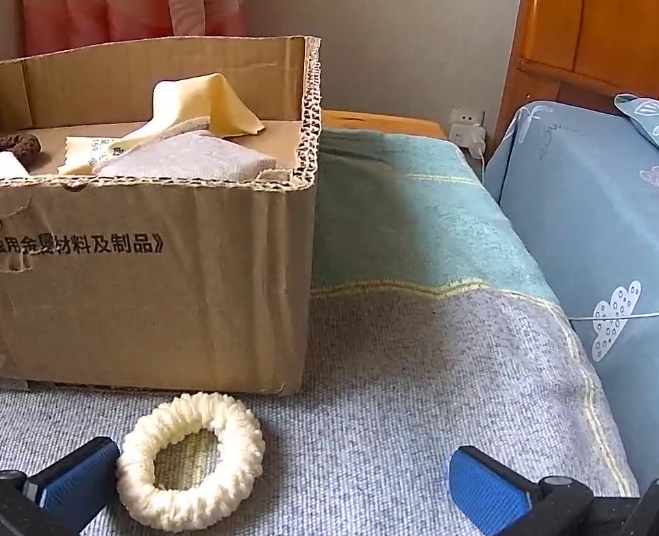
Question: At what distance from the camera does point x=333, y=273 appear?
[A] 12.2cm [B] 22.4cm [C] 41.1cm [D] 75.2cm
Answer: [B] 22.4cm

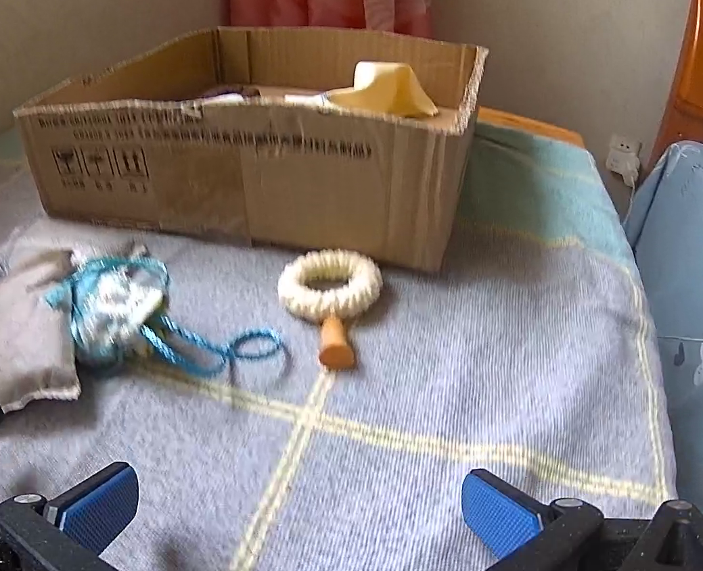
Question: At what distance from the camera does point x=11, y=537 appear?
[A] 14.7cm [B] 4.2cm [C] 6.3cm [D] 9.6cm
Answer: [C] 6.3cm

